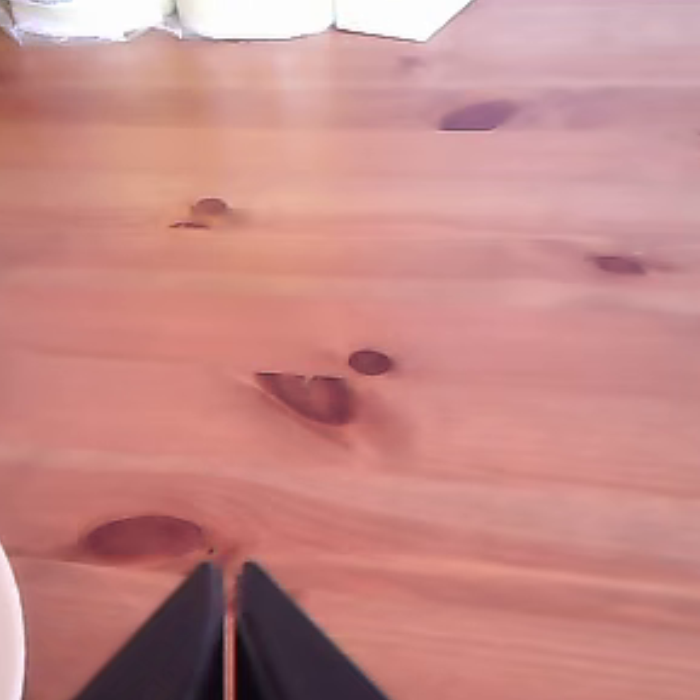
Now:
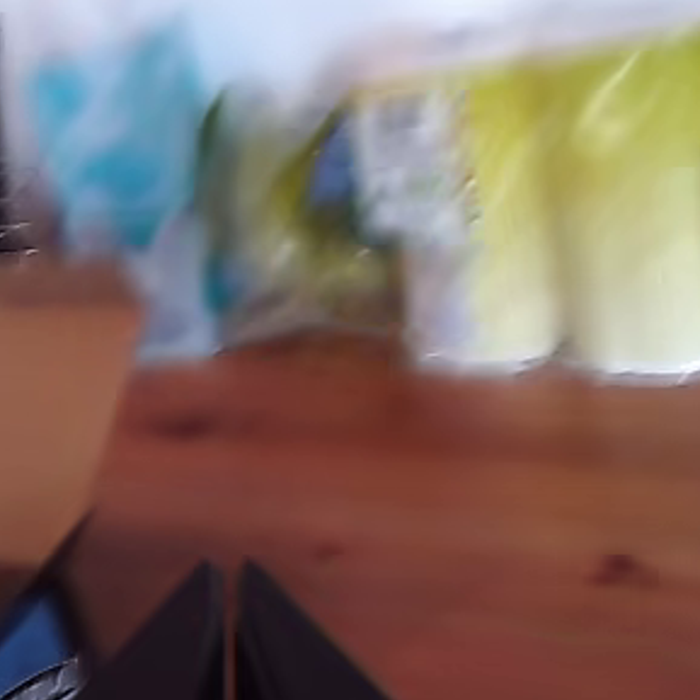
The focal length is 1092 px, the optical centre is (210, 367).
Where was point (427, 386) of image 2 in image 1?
[17, 59]
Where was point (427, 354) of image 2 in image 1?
[18, 25]
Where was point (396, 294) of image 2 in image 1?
out of view
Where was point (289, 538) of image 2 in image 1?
out of view
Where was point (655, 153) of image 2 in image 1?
out of view
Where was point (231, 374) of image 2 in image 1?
out of view
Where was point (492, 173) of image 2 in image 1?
out of view
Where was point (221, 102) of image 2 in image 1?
out of view
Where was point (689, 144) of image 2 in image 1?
out of view
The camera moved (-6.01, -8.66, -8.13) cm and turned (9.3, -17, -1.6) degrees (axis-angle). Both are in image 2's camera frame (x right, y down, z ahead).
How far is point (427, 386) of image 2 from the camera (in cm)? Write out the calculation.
Same point in image 1: (17, 59)
Lens distortion: small
Corrected for the turn = (17, 59) rotated by (-9.3, 17, 1.6) degrees = (351, 246)
Disparity in y = 246 − 386 = -140 px
Pixels from centre = 246 − 367 = -121 px
Depth = (focal length × move down − pixels from centre × move ahead) / disparity = (1092 × (-8.66) − (-121) × (-8.13)) / (-140) = (-9456.72 − 983.73) / (-140) = -10440.45 / (-140) = 74.6 cm
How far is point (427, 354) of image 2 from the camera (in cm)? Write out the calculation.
Same point in image 1: (18, 25)
Lens distortion: small
Corrected for the turn = (18, 25) rotated by (-9.3, 17, 1.6) degrees = (353, 214)
Disparity in y = 214 − 354 = -140 px
Pixels from centre = 214 − 367 = -153 px
Depth = (focal length × move down − pixels from centre × move ahead) / disparity = (1092 × (-8.66) − (-153) × (-8.13)) / (-140) = (-9456.72 − 1243.89) / (-140) = -10700.61 / (-140) = 76.4 cm
